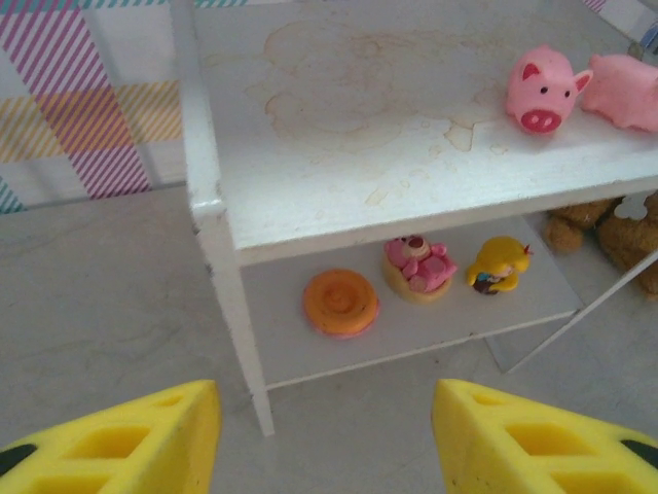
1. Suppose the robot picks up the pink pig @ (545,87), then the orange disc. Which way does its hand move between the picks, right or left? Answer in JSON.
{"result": "left"}
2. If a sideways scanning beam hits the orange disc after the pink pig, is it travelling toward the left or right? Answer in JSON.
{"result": "left"}
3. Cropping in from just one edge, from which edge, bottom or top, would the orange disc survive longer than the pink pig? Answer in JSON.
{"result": "top"}
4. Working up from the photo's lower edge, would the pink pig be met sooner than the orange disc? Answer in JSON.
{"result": "no"}
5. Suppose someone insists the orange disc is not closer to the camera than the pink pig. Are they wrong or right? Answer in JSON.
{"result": "right"}
